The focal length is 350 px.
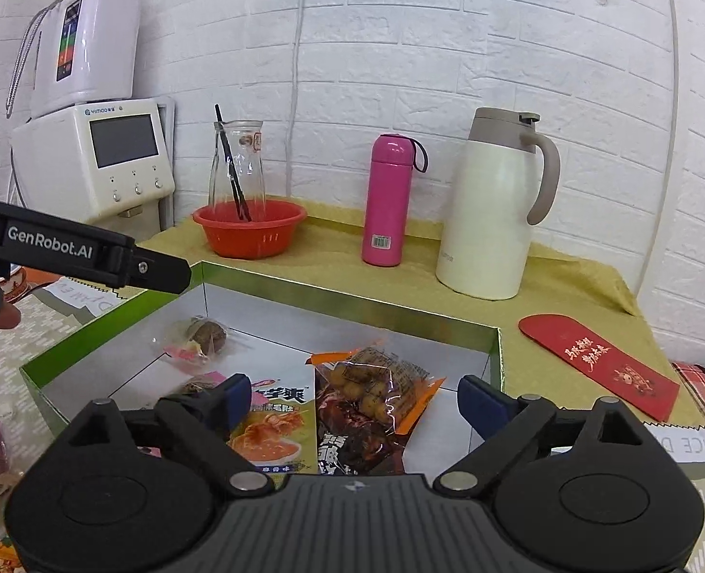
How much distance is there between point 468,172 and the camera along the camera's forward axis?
17.64 inches

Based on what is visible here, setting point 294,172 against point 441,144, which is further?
point 294,172

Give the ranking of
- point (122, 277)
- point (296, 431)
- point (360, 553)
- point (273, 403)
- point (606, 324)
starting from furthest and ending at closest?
point (606, 324) > point (273, 403) > point (296, 431) > point (122, 277) > point (360, 553)

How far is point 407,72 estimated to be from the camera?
0.499 metres

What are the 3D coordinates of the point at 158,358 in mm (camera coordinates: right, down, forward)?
(-177, 65, 290)

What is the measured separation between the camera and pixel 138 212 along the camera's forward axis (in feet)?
2.045

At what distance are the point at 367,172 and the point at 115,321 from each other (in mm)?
462

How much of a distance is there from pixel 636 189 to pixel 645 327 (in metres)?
0.227

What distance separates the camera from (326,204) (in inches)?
24.43

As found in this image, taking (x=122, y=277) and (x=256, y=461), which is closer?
(x=122, y=277)

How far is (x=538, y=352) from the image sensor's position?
0.354 metres

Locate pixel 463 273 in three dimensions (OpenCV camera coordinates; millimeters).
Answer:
(152, -18, 478)

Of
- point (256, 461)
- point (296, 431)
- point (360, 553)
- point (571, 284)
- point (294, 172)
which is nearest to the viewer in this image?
point (360, 553)

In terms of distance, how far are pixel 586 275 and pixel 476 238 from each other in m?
0.223

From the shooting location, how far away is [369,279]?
503mm

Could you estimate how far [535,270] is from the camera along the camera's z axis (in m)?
0.528

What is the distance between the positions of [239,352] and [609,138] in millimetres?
606

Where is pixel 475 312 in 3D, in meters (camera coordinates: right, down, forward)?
(0.156, 0.033, 0.436)

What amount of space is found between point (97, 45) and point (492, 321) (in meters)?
0.835

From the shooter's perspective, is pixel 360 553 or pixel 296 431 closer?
pixel 360 553

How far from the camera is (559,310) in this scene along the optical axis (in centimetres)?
45.2

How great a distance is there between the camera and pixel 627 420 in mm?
69

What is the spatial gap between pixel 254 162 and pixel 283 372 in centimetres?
36.1
